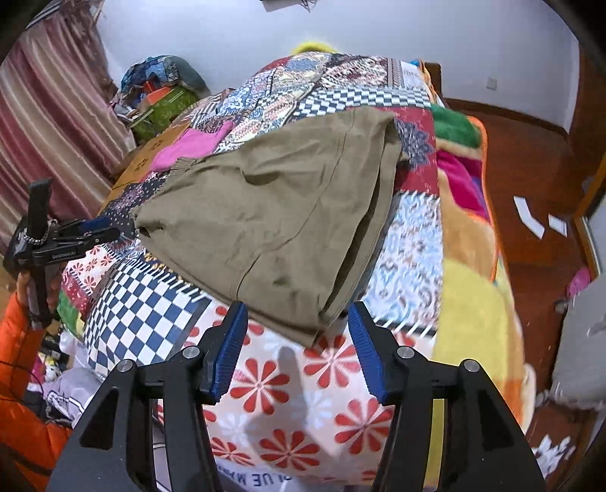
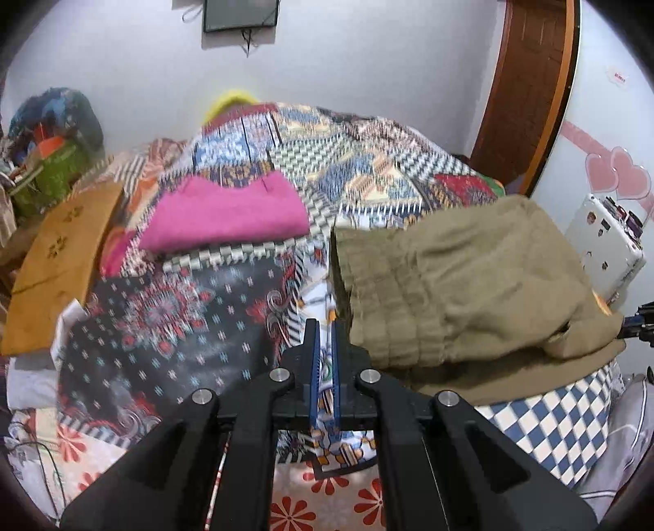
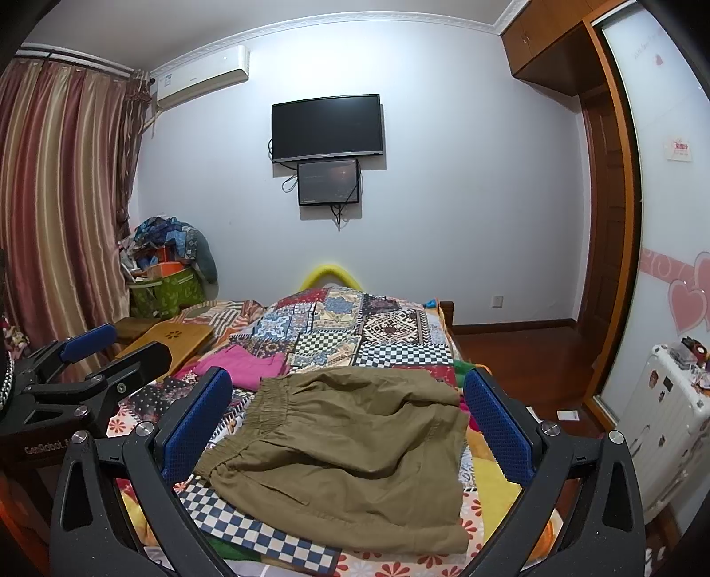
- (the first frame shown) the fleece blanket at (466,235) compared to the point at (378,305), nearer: the point at (378,305)
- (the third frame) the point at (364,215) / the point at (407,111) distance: 78.5cm
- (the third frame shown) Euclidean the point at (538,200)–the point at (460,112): 85.3cm
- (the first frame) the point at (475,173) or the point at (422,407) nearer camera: the point at (422,407)
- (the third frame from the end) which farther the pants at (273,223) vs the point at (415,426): the pants at (273,223)
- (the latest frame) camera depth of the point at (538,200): 157.7cm
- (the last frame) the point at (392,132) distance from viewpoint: 153.8cm
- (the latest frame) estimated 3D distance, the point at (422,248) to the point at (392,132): 81.2cm
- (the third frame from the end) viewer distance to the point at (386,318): 16.2cm
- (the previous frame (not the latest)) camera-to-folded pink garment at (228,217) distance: 32.9cm
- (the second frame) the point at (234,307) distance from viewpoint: 21.5cm
